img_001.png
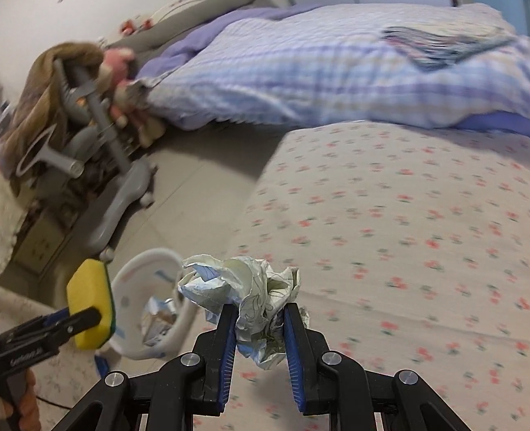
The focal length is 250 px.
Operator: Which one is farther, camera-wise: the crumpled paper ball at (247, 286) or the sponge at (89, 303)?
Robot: The sponge
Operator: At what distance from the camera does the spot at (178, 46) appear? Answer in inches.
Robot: ~45.6 inches
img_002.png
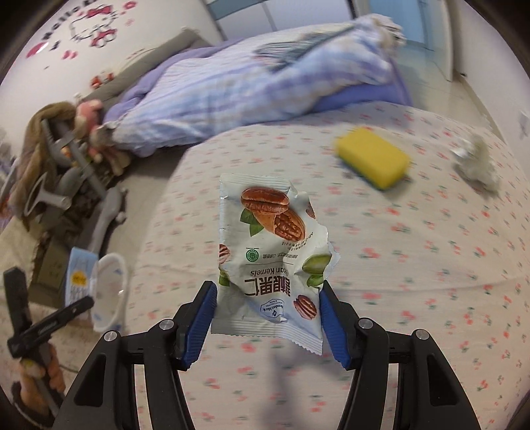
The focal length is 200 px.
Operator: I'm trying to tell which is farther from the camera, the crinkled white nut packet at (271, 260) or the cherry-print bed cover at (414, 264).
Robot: The cherry-print bed cover
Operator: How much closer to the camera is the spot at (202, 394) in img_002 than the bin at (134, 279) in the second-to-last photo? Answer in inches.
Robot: 9.7 inches
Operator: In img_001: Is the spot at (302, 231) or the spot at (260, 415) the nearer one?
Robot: The spot at (260, 415)
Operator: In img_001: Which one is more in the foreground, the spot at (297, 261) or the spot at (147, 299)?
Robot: The spot at (297, 261)
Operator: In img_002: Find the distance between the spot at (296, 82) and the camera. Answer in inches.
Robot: ~10.3 inches
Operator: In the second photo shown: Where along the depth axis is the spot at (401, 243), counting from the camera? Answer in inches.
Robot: ~7.1 inches
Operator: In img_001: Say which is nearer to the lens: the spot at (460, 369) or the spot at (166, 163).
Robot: The spot at (460, 369)
